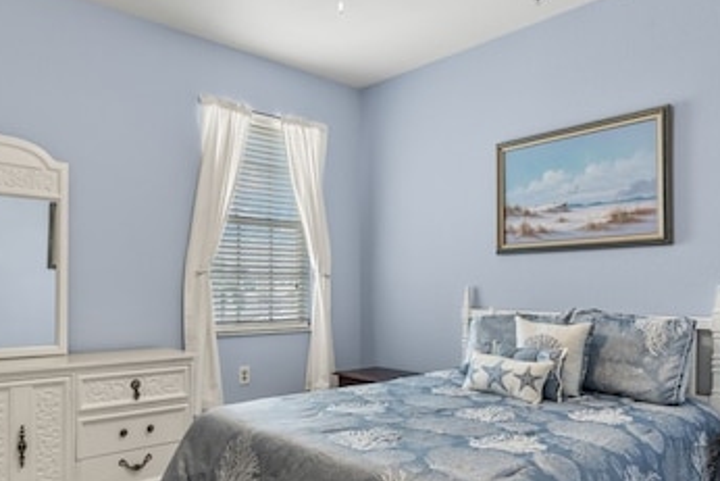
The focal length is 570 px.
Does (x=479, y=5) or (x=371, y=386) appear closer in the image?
(x=371, y=386)

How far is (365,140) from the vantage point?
4.93 meters

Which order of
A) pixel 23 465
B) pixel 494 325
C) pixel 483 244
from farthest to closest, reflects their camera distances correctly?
pixel 483 244, pixel 494 325, pixel 23 465

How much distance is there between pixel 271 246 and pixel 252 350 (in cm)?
79

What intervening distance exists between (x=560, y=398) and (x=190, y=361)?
2011 mm

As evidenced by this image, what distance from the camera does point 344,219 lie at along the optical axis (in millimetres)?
4804

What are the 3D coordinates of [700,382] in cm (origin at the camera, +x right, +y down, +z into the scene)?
(172, 73, 293)

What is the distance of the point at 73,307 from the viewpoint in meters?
3.23

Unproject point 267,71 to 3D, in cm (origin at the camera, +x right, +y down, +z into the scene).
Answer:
(-69, -120, 430)

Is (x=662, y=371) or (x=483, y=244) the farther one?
(x=483, y=244)

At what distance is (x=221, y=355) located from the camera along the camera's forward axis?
12.8 ft

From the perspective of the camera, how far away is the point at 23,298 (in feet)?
9.79

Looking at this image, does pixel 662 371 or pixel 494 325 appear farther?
pixel 494 325

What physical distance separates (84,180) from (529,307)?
2831mm

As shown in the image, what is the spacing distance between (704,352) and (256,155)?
10.1ft

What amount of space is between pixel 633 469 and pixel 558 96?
2.37 metres

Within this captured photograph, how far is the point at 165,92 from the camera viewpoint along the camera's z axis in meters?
3.74

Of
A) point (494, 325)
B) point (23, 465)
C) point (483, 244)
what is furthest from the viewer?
point (483, 244)

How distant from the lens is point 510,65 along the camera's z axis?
3.95 meters

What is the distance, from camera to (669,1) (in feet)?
10.7

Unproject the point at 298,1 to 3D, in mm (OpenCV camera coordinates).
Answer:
(-366, -1363, 3469)

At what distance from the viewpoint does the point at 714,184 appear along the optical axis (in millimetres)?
3027

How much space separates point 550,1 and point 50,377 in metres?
3.42
